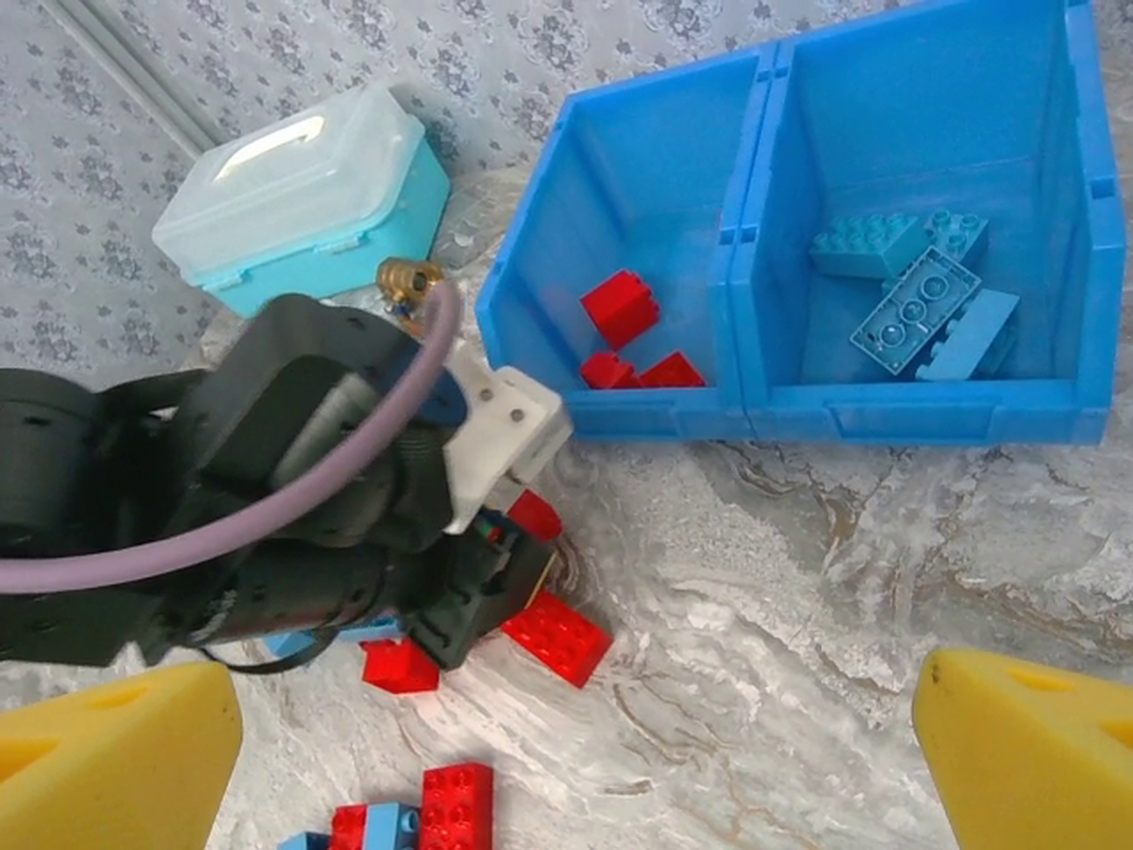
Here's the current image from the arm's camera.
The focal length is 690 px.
Should the blue brick seen at (939, 284) go left or right if it is to be horizontally centred in this photo?
Answer: left
If the robot picked up the red lego seen at (549, 629), which horizontal direction would it need to carry it to reach the blue bin seen at (946, 105)?
Answer: right
With respect to the picture, does the red lego seen at (549, 629) head down or up to reach the blue bin seen at (946, 105)?
Answer: up
In terms of width, is the blue brick seen at (939, 284) smaller than 0.6 inches? True or false?
Answer: false
